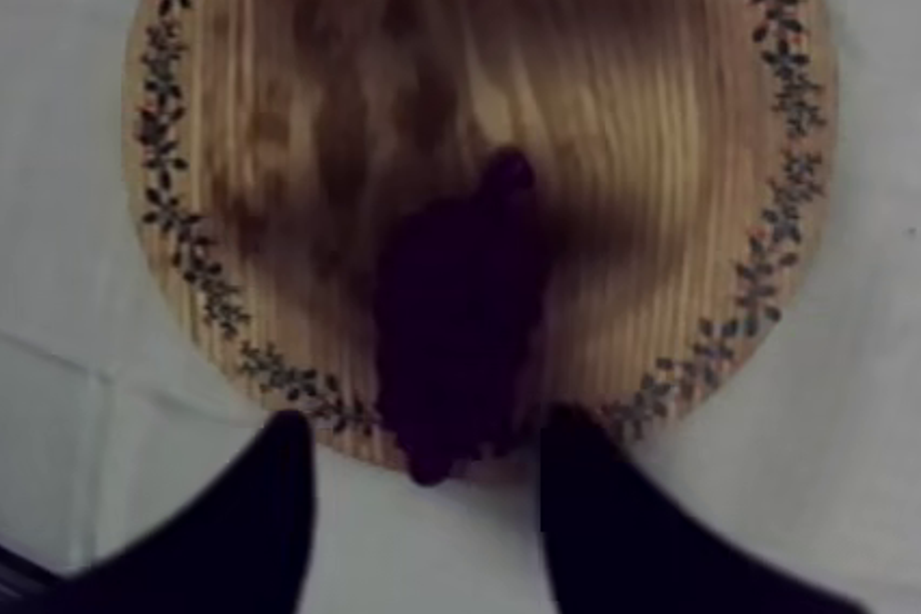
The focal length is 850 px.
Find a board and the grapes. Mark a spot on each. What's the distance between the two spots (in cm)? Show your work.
Board: pixel (576, 11), depth ~ 32.7 cm
Grapes: pixel (457, 305), depth ~ 30.3 cm
Offset in the image plane ~ 12.5 cm
Depth offset = 32.7 - 30.3 = 2.4 cm
Total distance = sqrt(offset in the image plane**2 + depth offset**2) = sqrt(12.5**2 + 2.4**2) = 12.7 cm
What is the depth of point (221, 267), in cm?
35.9
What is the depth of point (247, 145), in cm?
35.5
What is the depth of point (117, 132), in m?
0.37
